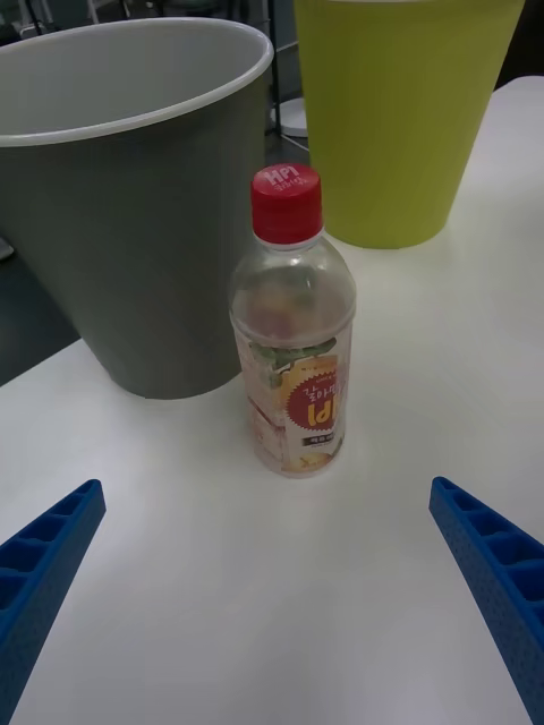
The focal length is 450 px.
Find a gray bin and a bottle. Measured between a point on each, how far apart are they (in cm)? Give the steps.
Gray bin: at (130, 179), depth ~ 22.0 cm
Bottle: at (291, 313), depth ~ 20.9 cm
Difference in the image plane ~ 10.4 cm
Depth difference = 22.0 - 20.9 = 1.1 cm
Straight-line distance = sqrt(difference in the image plane**2 + depth difference**2) = sqrt(10.4**2 + 1.1**2) = 10.5 cm
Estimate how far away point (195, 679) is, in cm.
24.8
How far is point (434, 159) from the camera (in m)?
0.416
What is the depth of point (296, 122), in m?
2.424
